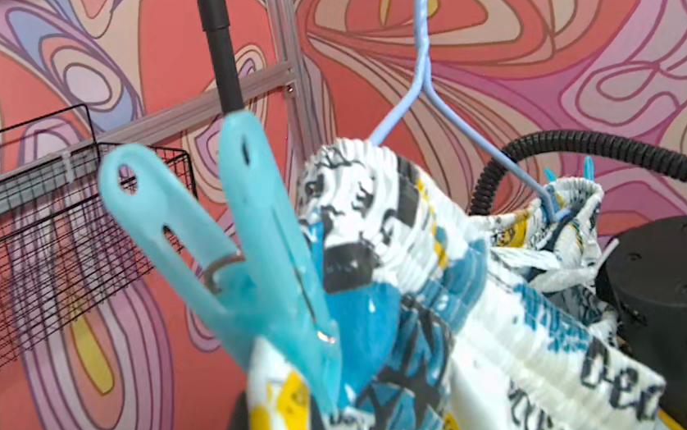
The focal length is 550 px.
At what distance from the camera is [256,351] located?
0.09m

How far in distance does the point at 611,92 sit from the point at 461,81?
0.18m

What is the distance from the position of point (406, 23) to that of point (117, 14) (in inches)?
16.05

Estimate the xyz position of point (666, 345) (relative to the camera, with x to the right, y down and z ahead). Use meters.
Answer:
(0.116, 0.042, 0.234)

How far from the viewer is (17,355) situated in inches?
22.49

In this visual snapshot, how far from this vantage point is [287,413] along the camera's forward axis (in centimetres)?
8.6

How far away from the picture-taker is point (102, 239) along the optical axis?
2.124 ft

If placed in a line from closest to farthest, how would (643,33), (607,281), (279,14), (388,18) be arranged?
(607,281), (643,33), (388,18), (279,14)

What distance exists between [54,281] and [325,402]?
1.959 ft

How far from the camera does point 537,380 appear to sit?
0.18 metres

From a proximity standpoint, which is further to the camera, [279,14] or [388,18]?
[279,14]

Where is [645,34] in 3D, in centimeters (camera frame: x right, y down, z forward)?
(34.3, -20.1, 66.6)

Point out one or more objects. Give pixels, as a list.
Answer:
- light blue clothespin (224, 246)

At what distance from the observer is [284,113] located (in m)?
0.92

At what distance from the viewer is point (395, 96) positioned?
0.85 metres

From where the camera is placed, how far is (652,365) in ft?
0.79

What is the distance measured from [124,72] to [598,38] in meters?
0.58

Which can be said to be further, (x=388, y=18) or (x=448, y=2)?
(x=388, y=18)
